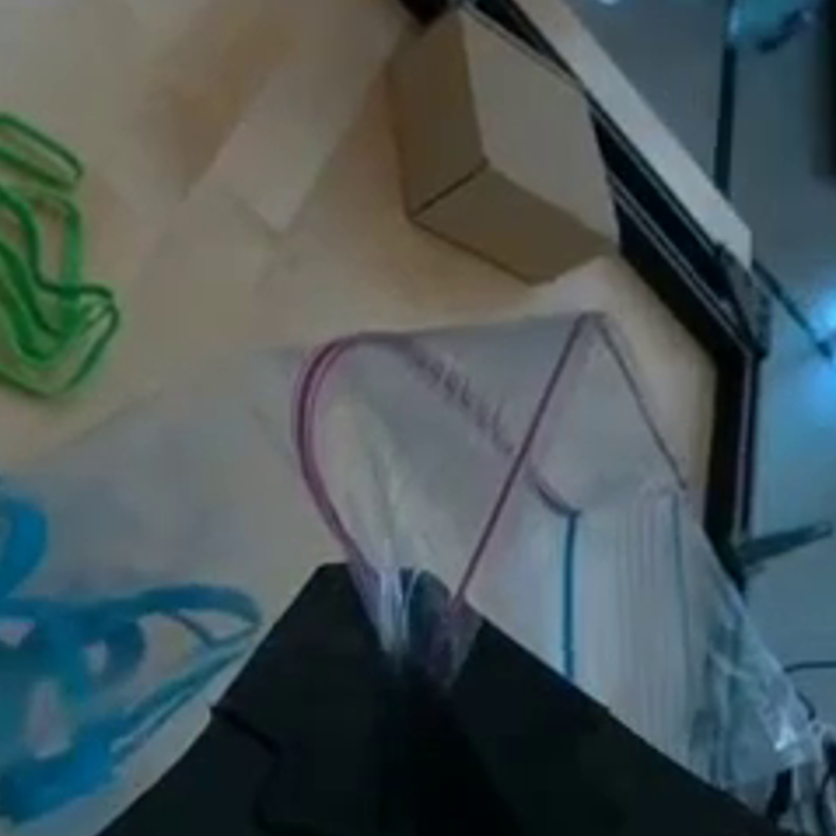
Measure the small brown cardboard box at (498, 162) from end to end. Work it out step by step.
Physical size: about 13.7 cm
Edge pixels: (460, 8), (527, 276)
Apparent size = sqrt((527 - 460)^2 + (276 - 8)^2) = 276 px
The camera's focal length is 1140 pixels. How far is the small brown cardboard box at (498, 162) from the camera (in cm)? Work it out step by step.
Distance from the camera = focal length * physical size / apparent size = 1140 * 13.7 / 276 = 56.6 cm
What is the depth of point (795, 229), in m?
3.295
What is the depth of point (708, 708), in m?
0.533
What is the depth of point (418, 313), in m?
0.530
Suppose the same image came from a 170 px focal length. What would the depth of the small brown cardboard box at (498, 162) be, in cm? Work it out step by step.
Distance from the camera = focal length * physical size / apparent size = 170 * 13.7 / 276 = 8.4 cm
